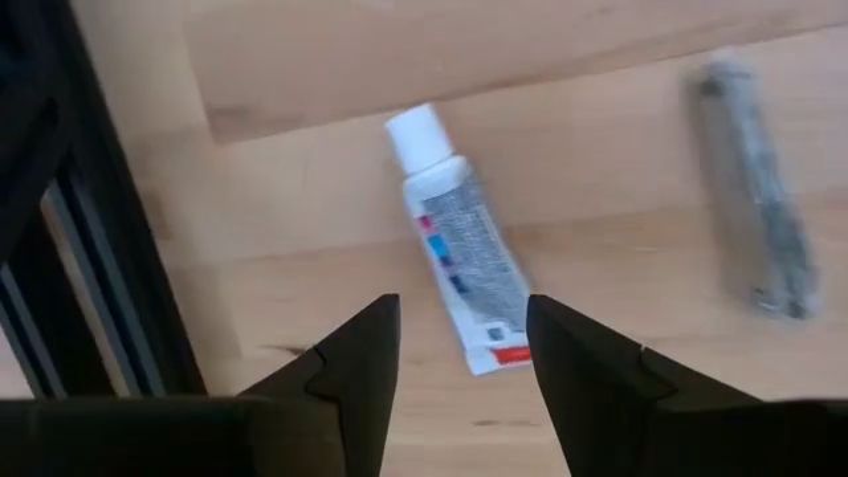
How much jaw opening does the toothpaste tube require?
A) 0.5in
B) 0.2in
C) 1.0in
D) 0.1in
C
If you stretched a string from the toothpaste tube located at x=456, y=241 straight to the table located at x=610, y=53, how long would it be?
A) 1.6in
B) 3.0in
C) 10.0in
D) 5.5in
B
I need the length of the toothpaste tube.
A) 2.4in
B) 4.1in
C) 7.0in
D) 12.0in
B
